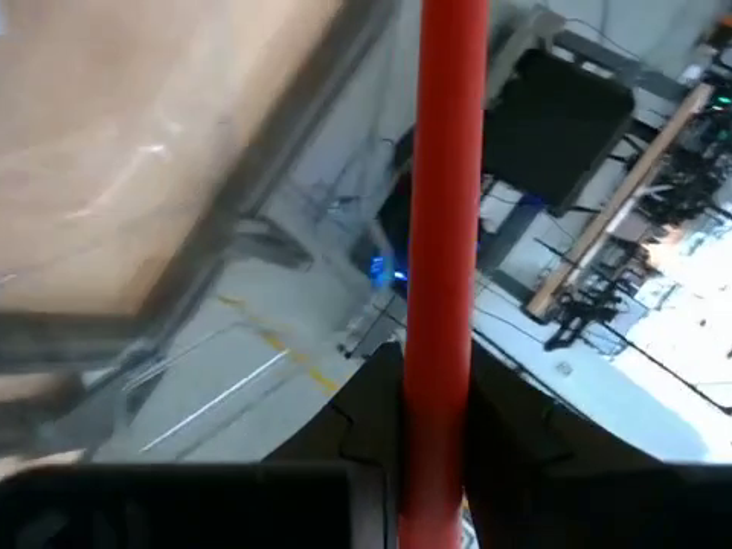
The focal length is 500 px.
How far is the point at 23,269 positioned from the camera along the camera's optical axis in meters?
0.202

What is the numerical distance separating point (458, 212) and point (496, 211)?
2.454m

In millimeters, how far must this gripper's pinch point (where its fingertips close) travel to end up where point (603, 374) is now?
3066

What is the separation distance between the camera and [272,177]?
25.9 centimetres

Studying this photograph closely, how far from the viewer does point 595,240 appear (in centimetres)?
219.8

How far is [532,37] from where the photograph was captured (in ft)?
6.881

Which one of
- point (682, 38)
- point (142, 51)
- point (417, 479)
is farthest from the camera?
point (682, 38)

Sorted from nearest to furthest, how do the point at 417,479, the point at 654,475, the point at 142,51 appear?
the point at 654,475, the point at 417,479, the point at 142,51

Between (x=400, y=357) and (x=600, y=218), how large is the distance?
2.368 meters

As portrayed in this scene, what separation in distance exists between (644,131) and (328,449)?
2589 mm

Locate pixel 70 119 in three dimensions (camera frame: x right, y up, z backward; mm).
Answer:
(-108, 56, -180)

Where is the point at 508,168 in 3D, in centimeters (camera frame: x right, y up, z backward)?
(60.1, 44.6, -207.5)

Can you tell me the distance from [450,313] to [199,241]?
0.711 ft

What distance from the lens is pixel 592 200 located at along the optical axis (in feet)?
7.509

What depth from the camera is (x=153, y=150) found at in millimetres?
215

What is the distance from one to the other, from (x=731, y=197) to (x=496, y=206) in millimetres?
1304

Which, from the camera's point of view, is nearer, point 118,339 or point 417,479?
point 417,479

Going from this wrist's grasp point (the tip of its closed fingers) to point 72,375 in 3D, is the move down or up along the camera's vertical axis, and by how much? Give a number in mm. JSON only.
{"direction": "down", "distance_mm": 29}

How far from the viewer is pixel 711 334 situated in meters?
2.605

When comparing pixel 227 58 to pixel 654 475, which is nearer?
pixel 654 475

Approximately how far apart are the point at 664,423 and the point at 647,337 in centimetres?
48.8

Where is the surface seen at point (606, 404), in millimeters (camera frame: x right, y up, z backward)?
(1388, -755, -2814)

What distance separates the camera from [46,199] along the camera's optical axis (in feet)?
0.630

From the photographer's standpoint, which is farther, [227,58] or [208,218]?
[208,218]

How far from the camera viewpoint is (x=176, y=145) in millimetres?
223

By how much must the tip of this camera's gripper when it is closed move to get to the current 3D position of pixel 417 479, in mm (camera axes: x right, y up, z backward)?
(-4, -12, 34)

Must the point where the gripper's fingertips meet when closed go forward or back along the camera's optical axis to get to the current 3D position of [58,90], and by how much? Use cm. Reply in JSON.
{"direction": "forward", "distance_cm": 6.3}
